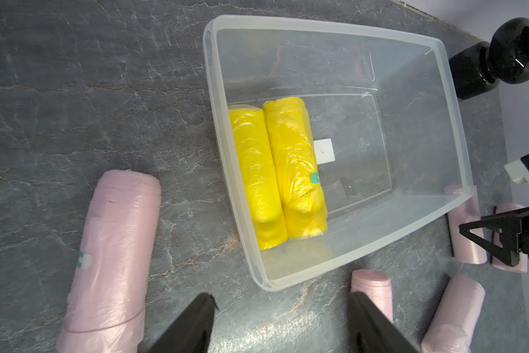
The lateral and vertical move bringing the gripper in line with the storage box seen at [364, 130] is 137 millimeters to the right and 11 millimeters up.
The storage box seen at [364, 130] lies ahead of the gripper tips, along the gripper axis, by 265 millimeters.
